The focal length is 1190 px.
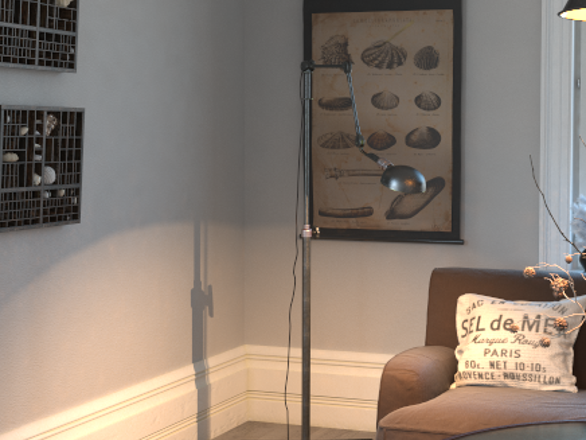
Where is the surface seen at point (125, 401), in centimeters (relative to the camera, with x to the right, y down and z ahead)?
(-65, 71, 478)

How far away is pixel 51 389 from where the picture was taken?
4366mm

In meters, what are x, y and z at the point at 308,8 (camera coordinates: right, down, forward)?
(0.07, -0.97, 5.47)

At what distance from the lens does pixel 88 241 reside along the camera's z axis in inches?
179

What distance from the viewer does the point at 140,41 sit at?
4820 millimetres

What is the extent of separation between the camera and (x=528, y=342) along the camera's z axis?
434cm

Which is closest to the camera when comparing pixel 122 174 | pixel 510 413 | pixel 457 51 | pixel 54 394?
pixel 510 413

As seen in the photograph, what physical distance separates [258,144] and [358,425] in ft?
4.56

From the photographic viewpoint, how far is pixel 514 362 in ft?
14.2

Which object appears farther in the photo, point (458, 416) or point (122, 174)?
point (122, 174)

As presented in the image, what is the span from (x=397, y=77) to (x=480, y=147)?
1.61ft

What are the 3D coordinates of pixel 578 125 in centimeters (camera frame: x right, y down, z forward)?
(125, -41, 510)

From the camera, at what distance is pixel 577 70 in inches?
200

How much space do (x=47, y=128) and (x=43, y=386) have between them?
91 cm

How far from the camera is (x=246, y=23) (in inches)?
222

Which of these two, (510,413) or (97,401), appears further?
(97,401)

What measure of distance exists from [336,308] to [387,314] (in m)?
0.25

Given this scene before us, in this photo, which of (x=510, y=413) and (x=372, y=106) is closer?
(x=510, y=413)

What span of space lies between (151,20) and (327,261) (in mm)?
1412

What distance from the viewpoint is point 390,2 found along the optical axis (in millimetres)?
5307

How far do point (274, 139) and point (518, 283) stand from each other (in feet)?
5.07

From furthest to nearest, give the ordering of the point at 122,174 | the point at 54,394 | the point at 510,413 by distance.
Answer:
the point at 122,174 → the point at 54,394 → the point at 510,413

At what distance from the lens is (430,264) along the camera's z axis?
211 inches
